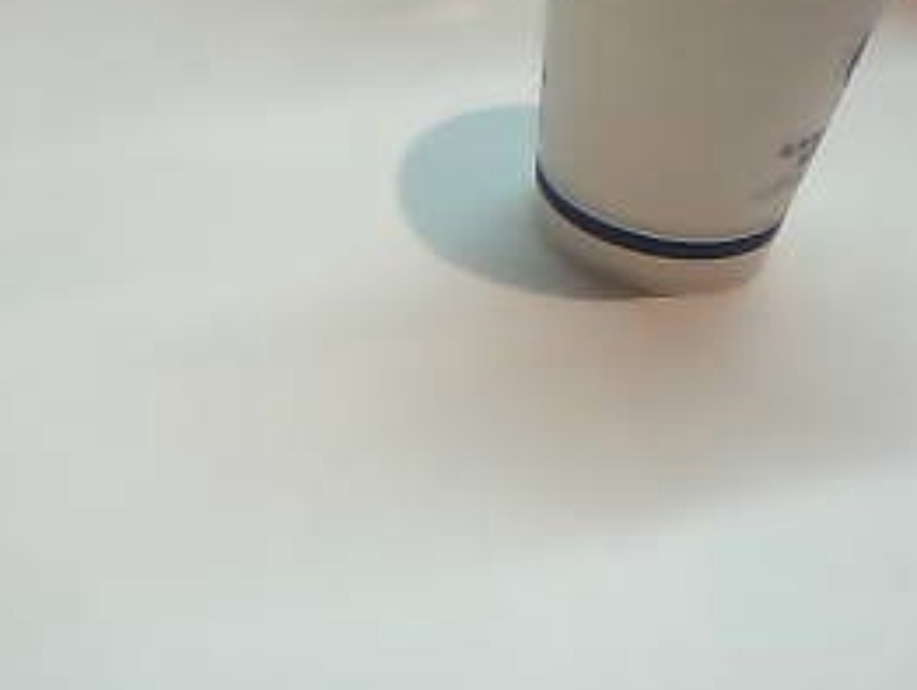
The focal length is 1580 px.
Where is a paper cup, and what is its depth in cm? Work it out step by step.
Position in the image: (705, 138)
Edges: (546, 41), (857, 54)
Apparent span = √((857 - 546)² + (54 - 41)²) = 311 px
True span ≈ 5.8 cm
Distance = focal length · true span / apparent span = 1580 · 5.8 / 311 = 29.5 cm
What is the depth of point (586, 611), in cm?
26.8
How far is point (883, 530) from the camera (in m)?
0.286
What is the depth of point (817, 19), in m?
0.290
